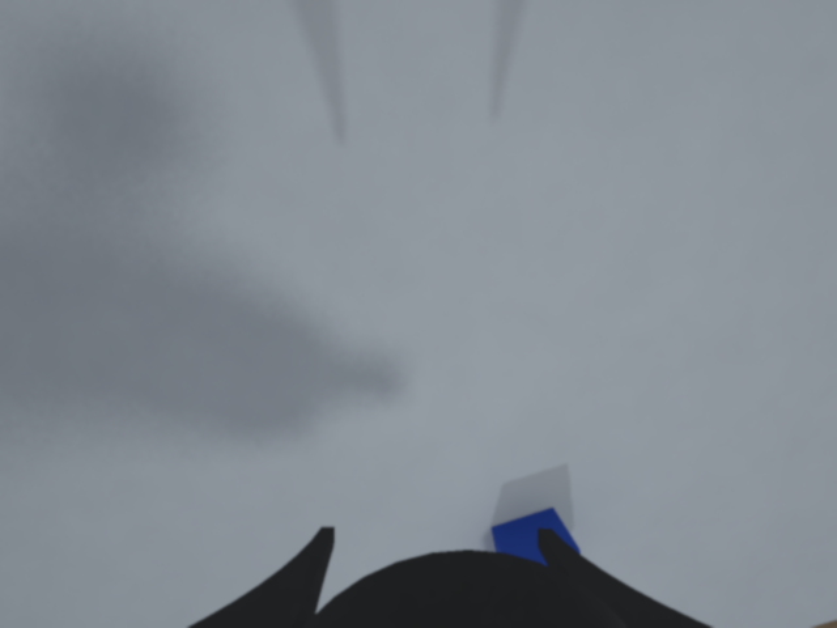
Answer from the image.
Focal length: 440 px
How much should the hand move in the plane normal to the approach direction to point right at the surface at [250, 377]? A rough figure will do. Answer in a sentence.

The in-plane displacement between the gripper axis and the surface at [250, 377] amounts to 9 cm to the left and 3 cm up.

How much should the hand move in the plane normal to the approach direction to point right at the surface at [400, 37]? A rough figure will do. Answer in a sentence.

The in-plane displacement between the gripper axis and the surface at [400, 37] amounts to 1 cm to the left and 18 cm up.

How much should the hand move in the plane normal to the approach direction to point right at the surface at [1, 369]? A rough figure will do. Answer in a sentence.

The in-plane displacement between the gripper axis and the surface at [1, 369] amounts to 19 cm to the left and 4 cm up.

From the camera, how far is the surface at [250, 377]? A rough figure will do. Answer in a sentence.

The surface at [250, 377] is at a depth of 22 cm.

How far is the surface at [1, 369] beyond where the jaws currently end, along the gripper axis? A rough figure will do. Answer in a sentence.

The along-axis distance from the fingertips to the surface at [1, 369] works out to 7 cm.

